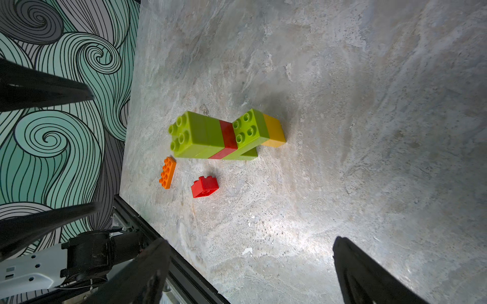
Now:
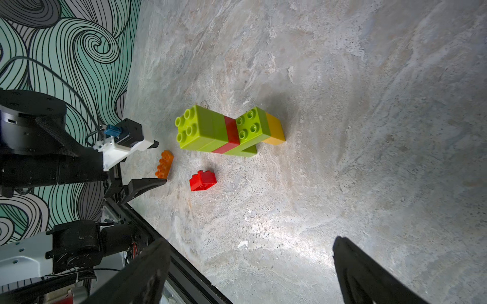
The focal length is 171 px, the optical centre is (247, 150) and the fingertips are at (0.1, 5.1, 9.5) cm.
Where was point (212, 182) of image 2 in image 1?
[214, 188]
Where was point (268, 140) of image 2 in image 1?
[268, 143]
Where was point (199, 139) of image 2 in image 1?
[192, 147]
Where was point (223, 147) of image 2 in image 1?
[220, 153]
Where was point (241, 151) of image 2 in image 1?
[240, 155]
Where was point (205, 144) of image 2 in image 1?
[200, 151]
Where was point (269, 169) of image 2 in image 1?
[270, 172]
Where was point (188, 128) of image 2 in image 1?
[181, 136]
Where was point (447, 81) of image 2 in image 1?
[461, 67]
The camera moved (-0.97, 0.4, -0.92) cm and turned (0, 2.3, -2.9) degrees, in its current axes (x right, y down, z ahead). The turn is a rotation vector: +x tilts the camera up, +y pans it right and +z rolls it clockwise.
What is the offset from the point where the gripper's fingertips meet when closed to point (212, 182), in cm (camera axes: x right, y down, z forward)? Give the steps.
Match in image 1: (214, 188)
Lens distortion: small
Without the rotation = (214, 188) rotated by (0, -2.3, 2.9) degrees = (205, 186)
Shift in x = 205 - 212 = -7 px, too small to triangulate
Depth: about 28.7 cm
Right of the camera: about -5.9 cm
Down from the camera: about 5.0 cm
From the fingertips = (right, down, depth) - fingertips = (-5.9, 5.0, 28.7) - (0.1, 5.1, 9.5) = (-6.0, -0.1, 19.2) cm
Between the fingers? no
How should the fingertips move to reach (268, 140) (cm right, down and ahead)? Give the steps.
Match in image 1: (268, 143)
Lens distortion: small
Without the rotation = (268, 143) rotated by (0, -2.3, 2.9) degrees = (261, 144)
Shift in x = 261 - 268 = -7 px, too small to triangulate
Depth: about 21.4 cm
Right of the camera: about 2.6 cm
Down from the camera: about -1.1 cm
From the fingertips = (right, down, depth) - fingertips = (2.6, -1.1, 21.4) - (0.1, 5.1, 9.5) = (2.5, -6.2, 11.9) cm
Between the fingers? no
